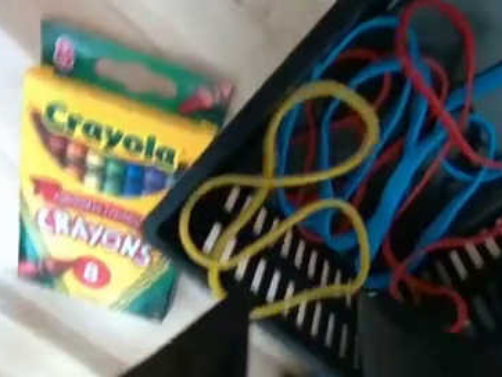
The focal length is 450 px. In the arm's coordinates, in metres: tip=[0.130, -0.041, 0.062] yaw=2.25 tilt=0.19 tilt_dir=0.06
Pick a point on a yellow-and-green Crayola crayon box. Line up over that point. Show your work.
Yellow-and-green Crayola crayon box: at (110, 150)
Spot straight below the gripper: (311, 202)
Error right in the picture ≈ -0.077 m
Error up in the picture ≈ 0.012 m
Picture right, in the arm's axes = (cos(yaw), sin(yaw)) = (cos(2.25), sin(2.25)) = (-0.628, 0.778)
Picture up, in the arm's axes = (-sin(yaw), cos(yaw)) = (-0.778, -0.628)
Move = error right * picture right + error up * picture up = -0.077 * (-0.628, 0.778) + 0.012 * (-0.778, -0.628) = (0.039, -0.067) m
Target = tip + move = (0.130, -0.041) + (0.039, -0.067) = (0.169, -0.108) m
Length of the move = sqrt(0.039^2 + (-0.067)^2) = 0.078 m
Already lined up (within 0.02 m)? 0.078 >= 0.02, so no
